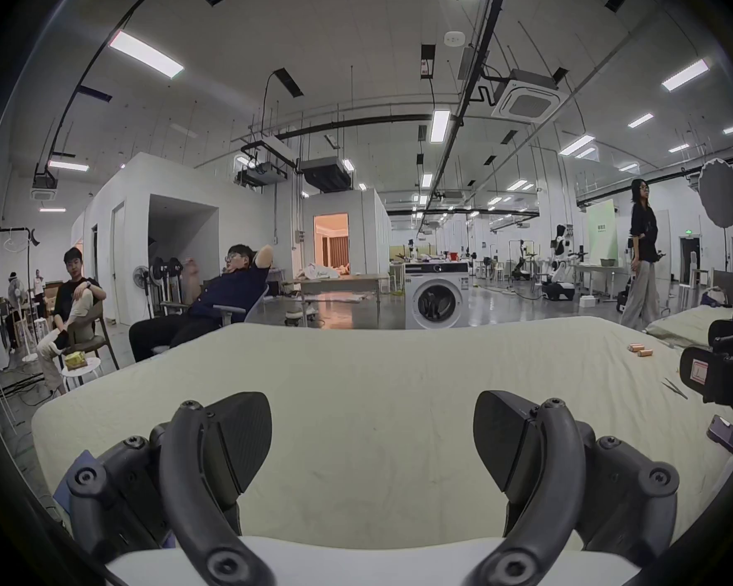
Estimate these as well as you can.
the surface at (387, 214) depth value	8.28 m
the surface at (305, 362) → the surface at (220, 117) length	7.62 m
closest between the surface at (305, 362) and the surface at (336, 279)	the surface at (305, 362)
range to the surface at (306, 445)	0.36 m
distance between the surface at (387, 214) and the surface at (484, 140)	4.57 m
